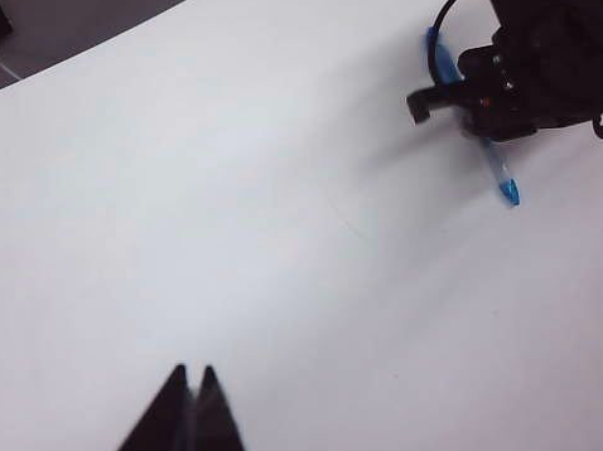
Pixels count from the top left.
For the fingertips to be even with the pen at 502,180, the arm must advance 28.5 centimetres.
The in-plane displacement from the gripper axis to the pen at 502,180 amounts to 18.7 centimetres right and 13.1 centimetres down.
